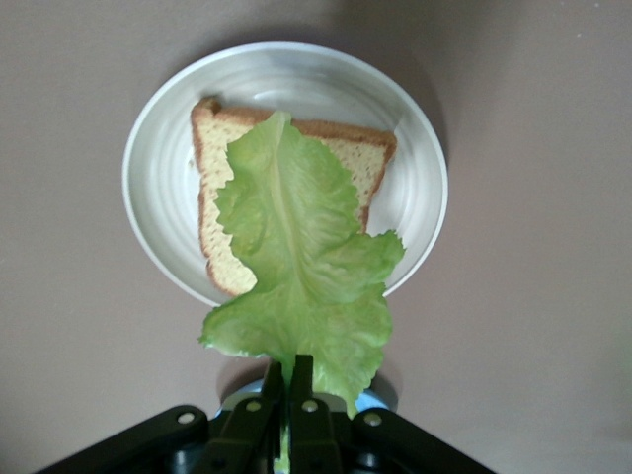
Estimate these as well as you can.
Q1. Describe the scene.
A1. A black gripper holds a green lettuce leaf over a slice of bread on a pale round plate. The plate sits on a plain greyish-brown surface. Part of something blue is visible behind the gripper.

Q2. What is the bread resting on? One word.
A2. Plate

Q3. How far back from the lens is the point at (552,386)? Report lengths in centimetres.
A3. 40.9 cm

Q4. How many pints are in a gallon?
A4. There are eight pints in a gallon.

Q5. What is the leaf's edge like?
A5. Wavy and ruffled

